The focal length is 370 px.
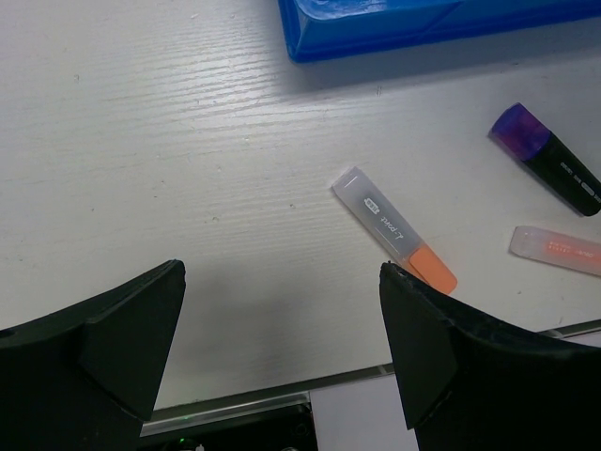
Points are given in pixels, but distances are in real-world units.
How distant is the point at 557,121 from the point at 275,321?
0.838 feet

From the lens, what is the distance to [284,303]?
10.61 inches

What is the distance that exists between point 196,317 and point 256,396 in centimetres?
7.8

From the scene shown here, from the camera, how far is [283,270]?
0.870 feet

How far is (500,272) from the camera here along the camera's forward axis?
284 mm

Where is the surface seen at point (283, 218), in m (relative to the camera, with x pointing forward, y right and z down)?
(0.259, -0.007, -0.007)

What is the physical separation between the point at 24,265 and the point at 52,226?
0.108 feet

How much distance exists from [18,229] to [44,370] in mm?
222

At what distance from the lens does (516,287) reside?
28.8cm

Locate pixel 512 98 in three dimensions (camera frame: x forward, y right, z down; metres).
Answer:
(0.263, 0.158, -0.094)

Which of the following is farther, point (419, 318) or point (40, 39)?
point (40, 39)

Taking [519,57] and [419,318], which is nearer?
[419,318]

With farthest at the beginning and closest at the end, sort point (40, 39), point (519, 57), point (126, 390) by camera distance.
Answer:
1. point (519, 57)
2. point (40, 39)
3. point (126, 390)

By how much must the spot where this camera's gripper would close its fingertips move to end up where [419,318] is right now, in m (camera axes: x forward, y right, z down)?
(-0.048, 0.040, 0.008)

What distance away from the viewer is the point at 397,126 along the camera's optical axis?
0.258m

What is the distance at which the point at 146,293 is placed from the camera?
0.372 ft

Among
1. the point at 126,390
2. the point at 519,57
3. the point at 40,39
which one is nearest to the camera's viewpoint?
the point at 126,390

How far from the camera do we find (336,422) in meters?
0.286

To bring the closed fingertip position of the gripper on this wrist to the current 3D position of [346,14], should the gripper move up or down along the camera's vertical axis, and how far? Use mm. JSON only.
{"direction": "up", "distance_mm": 113}

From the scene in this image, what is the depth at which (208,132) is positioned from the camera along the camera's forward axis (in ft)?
0.803

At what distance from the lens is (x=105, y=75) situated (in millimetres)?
232

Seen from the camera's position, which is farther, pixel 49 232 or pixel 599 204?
pixel 599 204

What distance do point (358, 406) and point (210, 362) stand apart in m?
0.120

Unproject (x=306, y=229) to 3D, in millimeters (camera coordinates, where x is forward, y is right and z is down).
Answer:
(262, 9, 0)

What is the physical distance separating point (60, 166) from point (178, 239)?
89mm

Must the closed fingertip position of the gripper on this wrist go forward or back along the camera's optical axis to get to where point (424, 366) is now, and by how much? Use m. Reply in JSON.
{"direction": "back", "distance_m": 0.053}

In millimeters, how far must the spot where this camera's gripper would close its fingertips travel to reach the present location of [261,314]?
129
